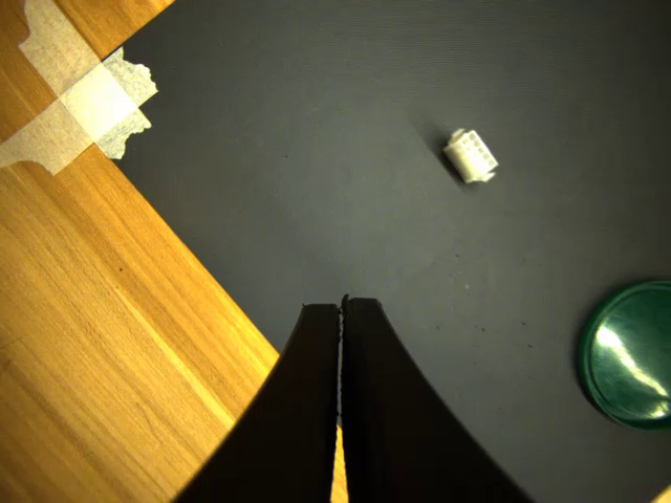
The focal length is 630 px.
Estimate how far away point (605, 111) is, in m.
0.337
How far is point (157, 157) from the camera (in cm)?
31.4
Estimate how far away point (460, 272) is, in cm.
33.3
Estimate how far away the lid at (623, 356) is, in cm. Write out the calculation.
Physical size: about 7.5 cm
Opposite edges: (623, 288), (623, 423)
Size in the image = 423 - 288 = 135 px
Depth = focal length * physical size / size in the image = 630 * 7.5 / 135 = 35.0 cm
